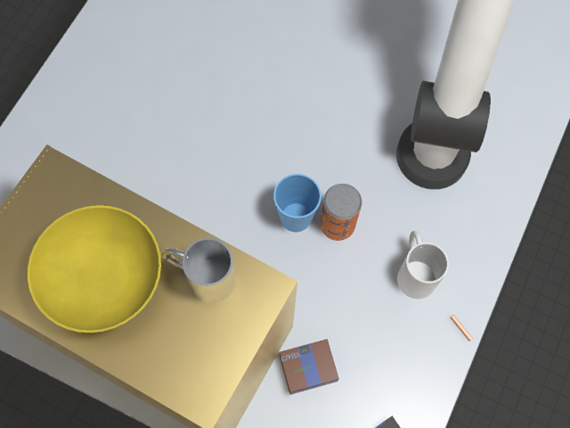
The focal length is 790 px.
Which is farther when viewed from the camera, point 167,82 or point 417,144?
point 167,82

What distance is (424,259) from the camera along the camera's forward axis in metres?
1.407

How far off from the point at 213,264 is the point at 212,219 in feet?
1.168

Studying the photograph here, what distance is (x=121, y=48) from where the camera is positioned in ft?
5.180

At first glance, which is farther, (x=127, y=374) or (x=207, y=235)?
(x=207, y=235)

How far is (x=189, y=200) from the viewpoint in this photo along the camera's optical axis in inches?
57.83

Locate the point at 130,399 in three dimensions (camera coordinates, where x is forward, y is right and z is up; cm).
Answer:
(134.3, -26.1, -31.3)

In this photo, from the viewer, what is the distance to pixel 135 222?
107.9cm

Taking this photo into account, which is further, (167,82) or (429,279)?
(167,82)

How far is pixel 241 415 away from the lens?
1.312 meters

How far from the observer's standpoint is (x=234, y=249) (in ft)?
3.671

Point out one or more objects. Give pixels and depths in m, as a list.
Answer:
- can (340,211): 1.334 m
- box (308,366): 1.334 m
- mug (206,268): 1.104 m
- cup (297,201): 1.455 m

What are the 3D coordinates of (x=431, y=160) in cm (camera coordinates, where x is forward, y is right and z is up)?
(143.0, 26.6, 9.8)

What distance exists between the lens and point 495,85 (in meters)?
1.562

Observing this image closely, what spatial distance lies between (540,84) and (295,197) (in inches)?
21.83

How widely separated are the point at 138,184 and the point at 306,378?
1.571ft

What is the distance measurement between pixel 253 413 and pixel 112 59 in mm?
742

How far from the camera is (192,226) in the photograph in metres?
1.130
